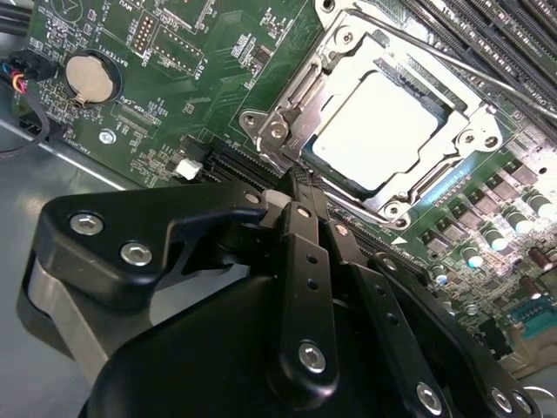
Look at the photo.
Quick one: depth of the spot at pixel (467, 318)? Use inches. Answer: 8.6
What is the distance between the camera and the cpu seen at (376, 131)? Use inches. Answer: 5.8
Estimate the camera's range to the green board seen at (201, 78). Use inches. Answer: 5.8
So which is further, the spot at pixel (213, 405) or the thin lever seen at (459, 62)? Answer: thin lever seen at (459, 62)
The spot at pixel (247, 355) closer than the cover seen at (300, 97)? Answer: yes
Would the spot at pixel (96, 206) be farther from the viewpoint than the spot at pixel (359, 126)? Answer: no
